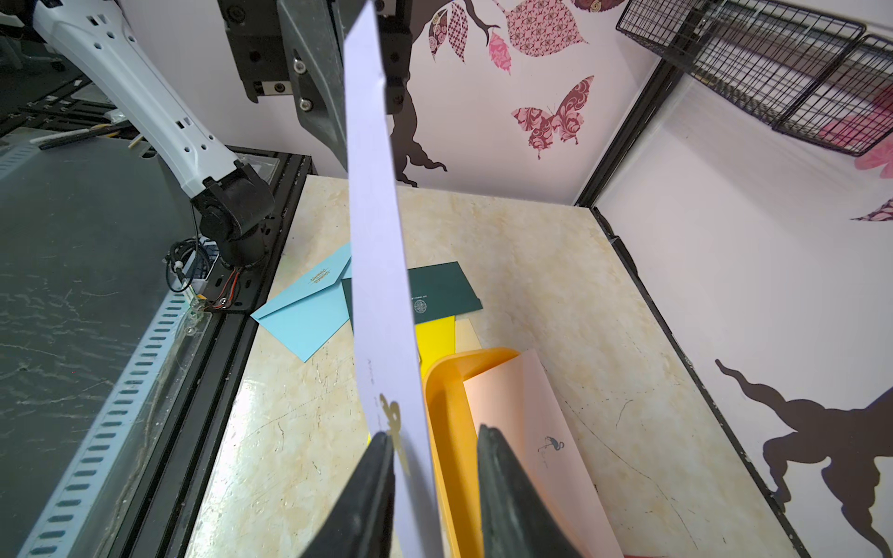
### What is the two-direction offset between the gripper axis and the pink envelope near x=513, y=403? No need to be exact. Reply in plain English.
It's 9 centimetres to the right and 22 centimetres down in the gripper's frame.

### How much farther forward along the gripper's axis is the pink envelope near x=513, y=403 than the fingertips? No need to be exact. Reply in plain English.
About 21 centimetres, forward only.

